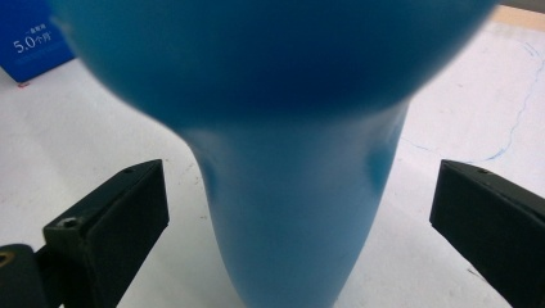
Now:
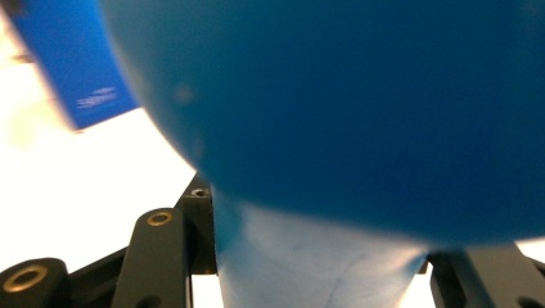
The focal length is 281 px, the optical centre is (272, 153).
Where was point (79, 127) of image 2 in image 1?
[23, 79]
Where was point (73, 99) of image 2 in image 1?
[0, 42]
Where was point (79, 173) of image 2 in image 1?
[25, 127]
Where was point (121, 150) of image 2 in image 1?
[72, 97]
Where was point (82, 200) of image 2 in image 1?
[29, 155]
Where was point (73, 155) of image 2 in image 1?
[18, 110]
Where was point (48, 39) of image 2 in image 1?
out of view
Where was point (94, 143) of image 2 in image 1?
[41, 93]
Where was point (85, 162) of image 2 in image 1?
[32, 115]
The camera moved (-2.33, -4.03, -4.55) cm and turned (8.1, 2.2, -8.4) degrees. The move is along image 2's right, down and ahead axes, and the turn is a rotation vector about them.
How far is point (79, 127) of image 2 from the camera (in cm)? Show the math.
Match in image 1: (23, 79)
Lens distortion: small
Corrected for the turn = (23, 79) rotated by (-8.1, -2.2, 8.4) degrees = (23, 82)
Parallax in x = 23 - 79 = -56 px
Pixels from centre = 23 - 272 = -249 px
Depth = (focal length × move right - pixels from centre × move ahead) / parallax = (281 × (-2.33) - (-249) × (-4.55)) / (-56) = (-654.73 - 1132.95) / (-56) = -1787.68 / (-56) = 31.9 cm
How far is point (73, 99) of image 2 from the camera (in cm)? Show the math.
Match in image 1: (0, 42)
Lens distortion: small
Corrected for the turn = (0, 42) rotated by (-8.1, -2.2, 8.4) degrees = (10, 45)
Parallax in x = 10 - 73 = -63 px
Pixels from centre = 10 - 272 = -262 px
Depth = (focal length × move right - pixels from centre × move ahead) / parallax = (281 × (-2.33) - (-262) × (-4.55)) / (-63) = (-654.73 - 1192.1) / (-63) = -1846.83 / (-63) = 29.3 cm
